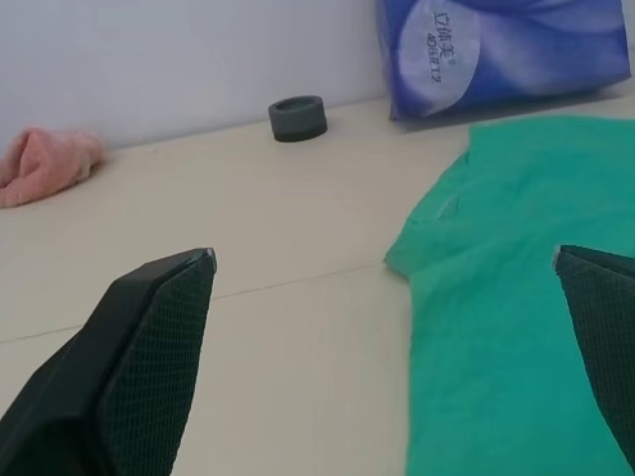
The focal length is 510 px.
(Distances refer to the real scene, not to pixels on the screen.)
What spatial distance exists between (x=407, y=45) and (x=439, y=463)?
1.306ft

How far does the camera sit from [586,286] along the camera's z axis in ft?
0.294

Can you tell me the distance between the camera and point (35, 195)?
536 millimetres

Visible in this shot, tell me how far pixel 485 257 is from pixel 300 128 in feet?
1.088

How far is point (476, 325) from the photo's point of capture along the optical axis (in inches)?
9.27

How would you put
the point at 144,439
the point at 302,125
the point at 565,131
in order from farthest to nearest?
the point at 302,125 > the point at 565,131 > the point at 144,439

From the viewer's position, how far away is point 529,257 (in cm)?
26.2

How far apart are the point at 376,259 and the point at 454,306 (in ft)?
0.290

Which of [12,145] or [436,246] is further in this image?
[12,145]

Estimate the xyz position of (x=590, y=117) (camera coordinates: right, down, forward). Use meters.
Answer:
(0.239, -0.105, 0.424)

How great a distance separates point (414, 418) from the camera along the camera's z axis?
0.207m

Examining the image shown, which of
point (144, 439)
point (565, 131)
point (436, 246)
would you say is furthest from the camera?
point (565, 131)

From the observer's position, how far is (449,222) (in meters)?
0.306

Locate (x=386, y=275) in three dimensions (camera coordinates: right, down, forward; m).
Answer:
(0.043, 0.023, 0.309)

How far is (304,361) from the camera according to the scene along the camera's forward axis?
0.849 ft

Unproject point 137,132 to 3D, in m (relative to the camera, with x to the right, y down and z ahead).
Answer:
(-0.222, -0.131, 0.635)

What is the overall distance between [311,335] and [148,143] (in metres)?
0.457

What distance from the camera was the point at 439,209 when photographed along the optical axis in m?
0.349

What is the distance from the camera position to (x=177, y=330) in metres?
0.084

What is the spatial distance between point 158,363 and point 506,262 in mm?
221

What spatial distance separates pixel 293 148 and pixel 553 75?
271 mm

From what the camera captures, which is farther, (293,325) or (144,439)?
(293,325)

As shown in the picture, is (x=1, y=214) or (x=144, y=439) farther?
(x=1, y=214)
